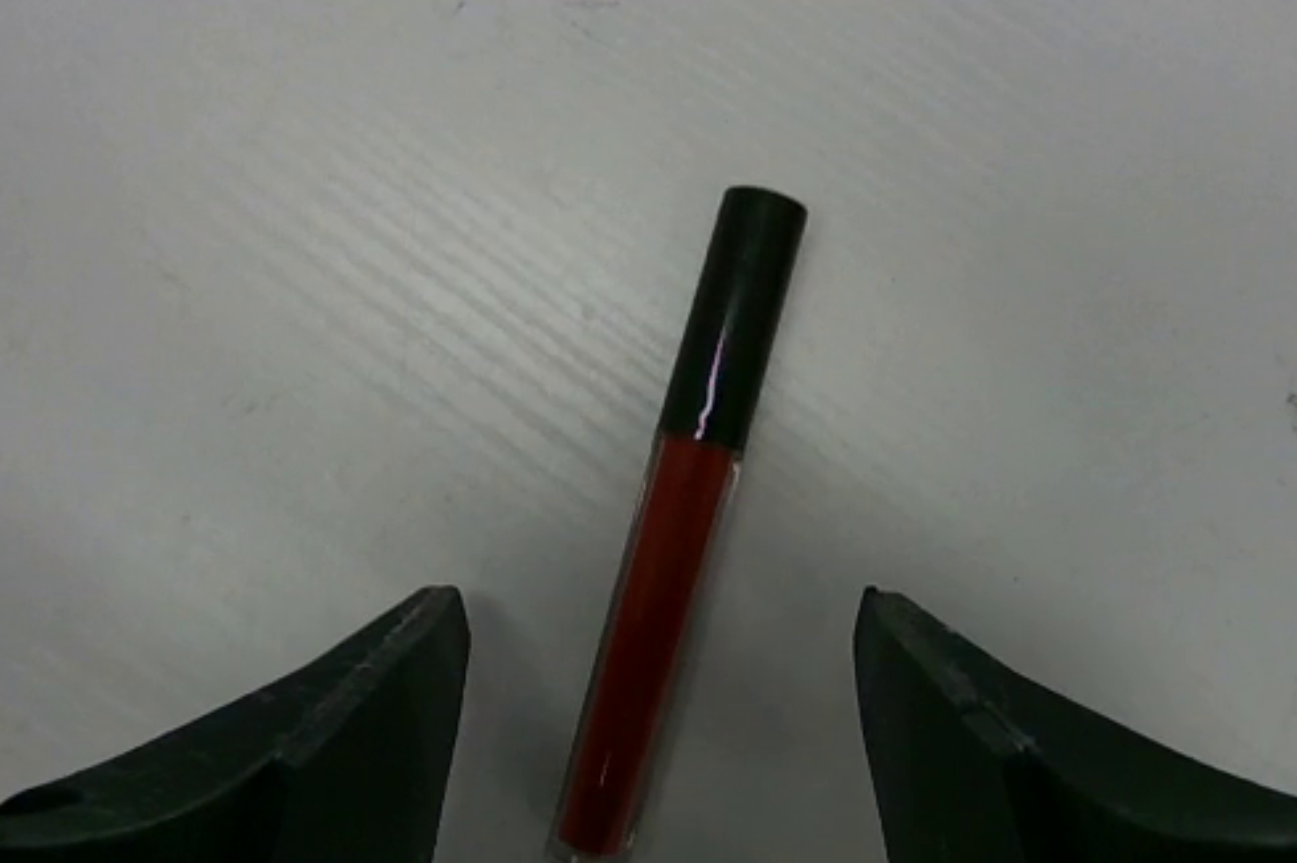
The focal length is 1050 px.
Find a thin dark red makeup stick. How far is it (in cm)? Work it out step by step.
Position in the image: (721, 358)
Edge pixels: (633, 521), (709, 543)
Span in the image = √((709 - 633)² + (543 - 521)²) = 79 px
Actual span ≈ 1.2 cm
Distance = focal length × actual span / span in the image = 1050 × 1.2 / 79 = 15.9 cm
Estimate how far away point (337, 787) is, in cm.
9.7
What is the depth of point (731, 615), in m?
0.160
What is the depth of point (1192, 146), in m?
0.163
